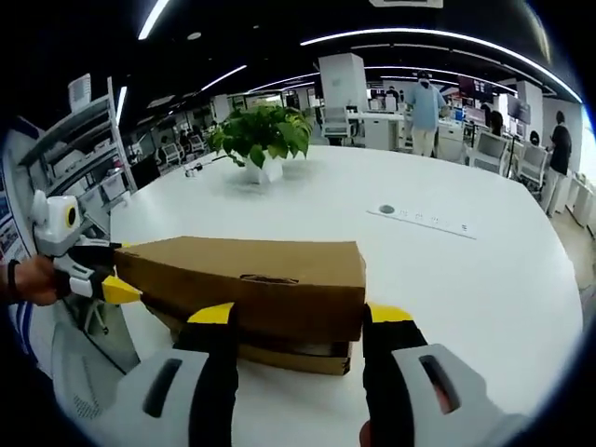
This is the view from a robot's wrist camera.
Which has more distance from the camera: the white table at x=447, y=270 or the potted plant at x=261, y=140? The potted plant
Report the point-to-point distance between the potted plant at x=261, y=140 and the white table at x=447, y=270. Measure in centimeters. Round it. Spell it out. Sixty-one centimetres
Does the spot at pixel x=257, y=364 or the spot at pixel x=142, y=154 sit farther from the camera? The spot at pixel x=142, y=154
